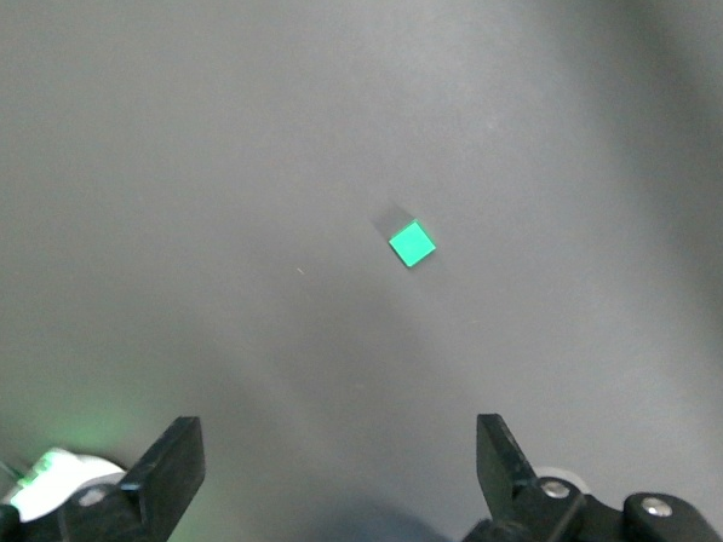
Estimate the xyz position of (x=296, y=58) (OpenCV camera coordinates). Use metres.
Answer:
(-0.071, -0.231, 0.509)

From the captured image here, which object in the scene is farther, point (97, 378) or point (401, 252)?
point (97, 378)

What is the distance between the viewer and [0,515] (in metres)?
0.099

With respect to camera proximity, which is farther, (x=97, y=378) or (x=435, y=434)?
(x=97, y=378)

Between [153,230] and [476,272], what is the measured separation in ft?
1.272

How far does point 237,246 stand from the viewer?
22.07 inches

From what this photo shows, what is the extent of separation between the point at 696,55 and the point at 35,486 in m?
0.926

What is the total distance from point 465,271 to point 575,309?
132mm

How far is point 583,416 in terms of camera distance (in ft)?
1.815

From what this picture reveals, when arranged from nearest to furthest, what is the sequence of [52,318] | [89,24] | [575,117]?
[575,117] < [89,24] < [52,318]

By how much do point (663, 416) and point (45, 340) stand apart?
77.8 centimetres

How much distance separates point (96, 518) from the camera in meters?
0.099

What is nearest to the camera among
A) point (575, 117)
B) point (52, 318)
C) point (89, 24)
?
point (575, 117)

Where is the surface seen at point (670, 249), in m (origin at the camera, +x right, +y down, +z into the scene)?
(0.338, -0.023, 0.502)

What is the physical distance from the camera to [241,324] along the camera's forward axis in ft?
1.905

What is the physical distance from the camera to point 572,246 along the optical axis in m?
0.514

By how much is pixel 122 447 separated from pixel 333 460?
0.951 ft

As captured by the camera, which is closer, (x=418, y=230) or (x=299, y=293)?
(x=418, y=230)

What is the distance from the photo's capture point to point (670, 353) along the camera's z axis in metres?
0.525

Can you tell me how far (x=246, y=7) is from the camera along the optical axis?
50.4cm

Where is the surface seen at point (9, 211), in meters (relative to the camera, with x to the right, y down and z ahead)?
(-0.438, -0.074, 0.586)

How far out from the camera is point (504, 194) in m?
0.512

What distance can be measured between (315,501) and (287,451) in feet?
0.261
